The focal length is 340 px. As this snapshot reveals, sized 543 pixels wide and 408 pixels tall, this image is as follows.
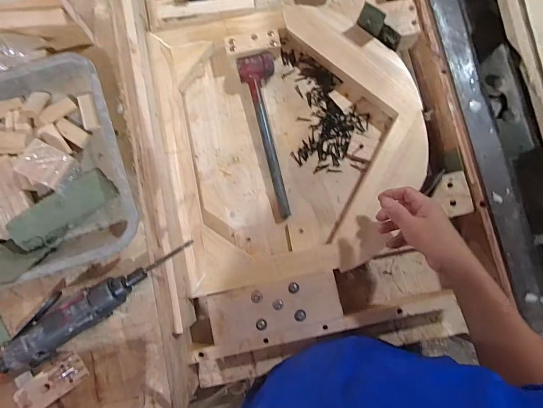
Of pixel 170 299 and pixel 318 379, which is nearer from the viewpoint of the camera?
pixel 318 379

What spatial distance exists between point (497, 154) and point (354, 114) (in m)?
0.261

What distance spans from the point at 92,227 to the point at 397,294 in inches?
21.65

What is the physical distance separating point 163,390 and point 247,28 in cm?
64.4

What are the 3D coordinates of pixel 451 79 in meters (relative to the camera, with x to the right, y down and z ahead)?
(0.327, -0.226, 0.616)

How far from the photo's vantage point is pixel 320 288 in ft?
1.971

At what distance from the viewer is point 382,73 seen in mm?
658

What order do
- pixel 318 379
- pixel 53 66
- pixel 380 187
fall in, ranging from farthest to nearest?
1. pixel 380 187
2. pixel 53 66
3. pixel 318 379

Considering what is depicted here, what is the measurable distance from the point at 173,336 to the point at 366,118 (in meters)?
0.537

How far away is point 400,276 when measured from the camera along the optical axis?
660 millimetres

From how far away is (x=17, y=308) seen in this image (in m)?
0.492

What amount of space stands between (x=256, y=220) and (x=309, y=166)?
0.150 meters

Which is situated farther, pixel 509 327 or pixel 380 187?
pixel 380 187

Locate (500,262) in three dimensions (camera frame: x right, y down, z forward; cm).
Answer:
(38.2, 9.8, 56.4)

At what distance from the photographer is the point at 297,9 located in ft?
2.212

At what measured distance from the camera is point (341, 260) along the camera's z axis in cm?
61.1

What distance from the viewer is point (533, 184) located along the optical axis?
70.7 centimetres

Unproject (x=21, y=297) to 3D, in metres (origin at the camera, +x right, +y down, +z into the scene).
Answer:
(-0.364, 0.137, 0.496)

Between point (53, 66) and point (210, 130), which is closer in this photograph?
point (53, 66)

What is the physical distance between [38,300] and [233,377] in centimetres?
36.2

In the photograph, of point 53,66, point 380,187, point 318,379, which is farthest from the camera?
point 380,187

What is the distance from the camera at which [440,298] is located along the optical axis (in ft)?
1.950

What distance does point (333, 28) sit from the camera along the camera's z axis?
67.1 centimetres
